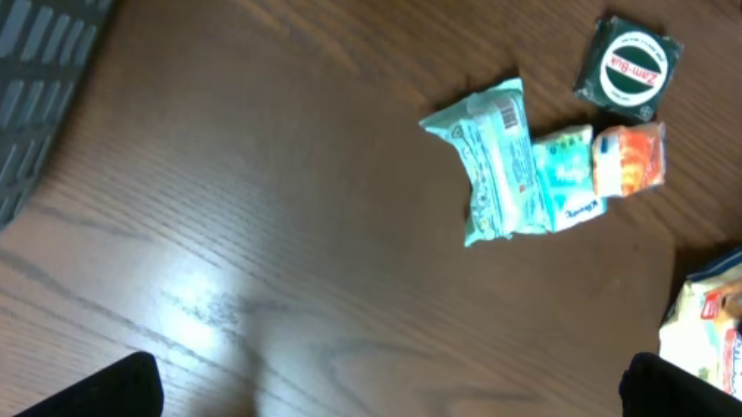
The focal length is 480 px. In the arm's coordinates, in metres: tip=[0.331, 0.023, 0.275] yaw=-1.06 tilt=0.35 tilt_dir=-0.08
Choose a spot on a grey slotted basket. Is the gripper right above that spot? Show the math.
Grey slotted basket: at (12, 3)
Going straight down, the gripper lands at: (313, 195)
Gap right in the picture ≈ -0.131 m
Gap up in the picture ≈ 0.101 m
Picture right, in the arm's axes = (cos(yaw), sin(yaw)) = (cos(-1.06), sin(-1.06)) = (0.489, -0.872)
Picture up, in the arm's axes = (-sin(yaw), cos(yaw)) = (0.872, 0.489)
Move = gap right × picture right + gap up × picture up = -0.131 × (0.489, -0.872) + 0.101 × (0.872, 0.489) = (0.024, 0.164) m
Goal = tip + move = (0.331, 0.023) + (0.024, 0.164) = (0.355, 0.187) m
Length of the move = √(0.024² + 0.164²) = 0.166 m
Lined up (within 0.02 m)? 0.166 ≥ 0.02, so no
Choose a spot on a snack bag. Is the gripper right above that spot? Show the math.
Snack bag: at (627, 146)
Going straight down, the gripper lands at: (313, 195)
Gap right in the picture ≈ 0.230 m
Gap up in the picture ≈ 0.041 m
Picture right, in the arm's axes = (cos(yaw), sin(yaw)) = (cos(-1.06), sin(-1.06)) = (0.489, -0.872)
Picture up, in the arm's axes = (-sin(yaw), cos(yaw)) = (0.872, 0.489)
Move = gap right × picture right + gap up × picture up = 0.230 × (0.489, -0.872) + 0.041 × (0.872, 0.489) = (0.148, -0.181) m
Goal = tip + move = (0.331, 0.023) + (0.148, -0.181) = (0.479, -0.158) m
Length of the move = √(0.148² + (-0.181)²) = 0.234 m
Lined up (within 0.02 m)? 0.234 ≥ 0.02, so no
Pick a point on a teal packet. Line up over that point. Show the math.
Teal packet: at (480, 124)
Going straight down, the gripper lands at: (313, 195)
Gap right in the picture ≈ 0.118 m
Gap up in the picture ≈ 0.054 m
Picture right, in the arm's axes = (cos(yaw), sin(yaw)) = (cos(-1.06), sin(-1.06)) = (0.489, -0.872)
Picture up, in the arm's axes = (-sin(yaw), cos(yaw)) = (0.872, 0.489)
Move = gap right × picture right + gap up × picture up = 0.118 × (0.489, -0.872) + 0.054 × (0.872, 0.489) = (0.105, -0.076) m
Goal = tip + move = (0.331, 0.023) + (0.105, -0.076) = (0.436, -0.053) m
Length of the move = √(0.105² + (-0.076)²) = 0.130 m
Already lined up (within 0.02 m)? 0.130 ≥ 0.02, so no
